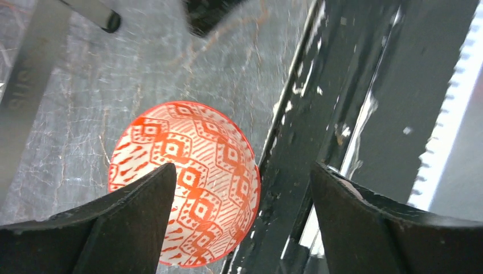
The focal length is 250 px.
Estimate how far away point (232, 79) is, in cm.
22.8
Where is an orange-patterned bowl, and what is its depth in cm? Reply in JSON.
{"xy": [183, 134], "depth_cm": 19.4}
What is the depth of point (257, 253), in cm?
21.2
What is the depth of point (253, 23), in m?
0.227
